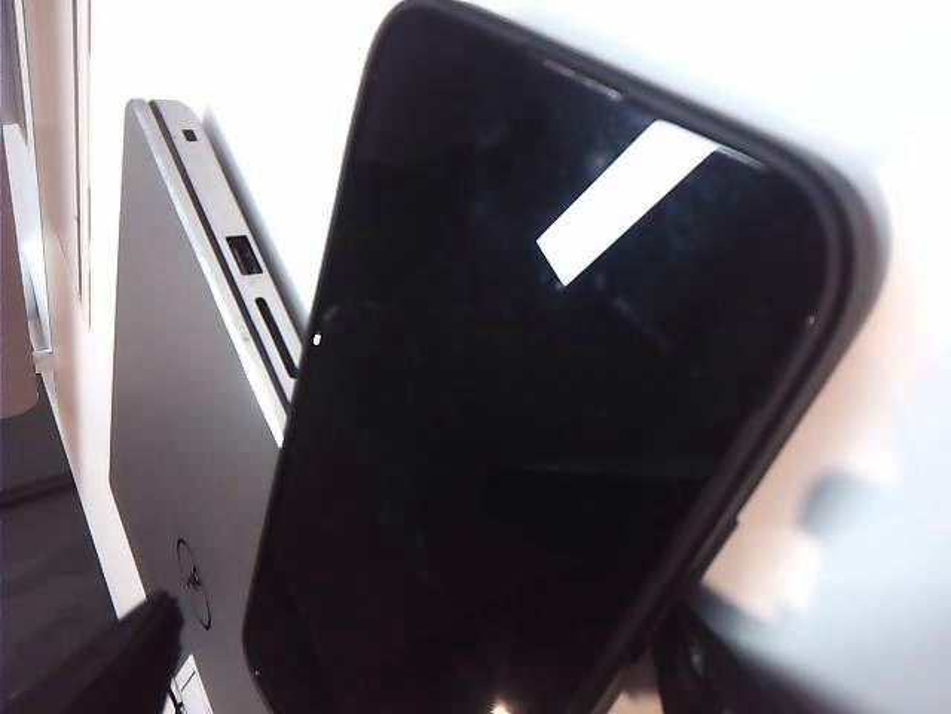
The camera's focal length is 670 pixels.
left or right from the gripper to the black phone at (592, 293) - right
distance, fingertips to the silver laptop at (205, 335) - 120 mm
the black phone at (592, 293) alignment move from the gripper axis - right: 22 mm; up: 45 mm
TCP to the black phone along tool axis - 12 mm
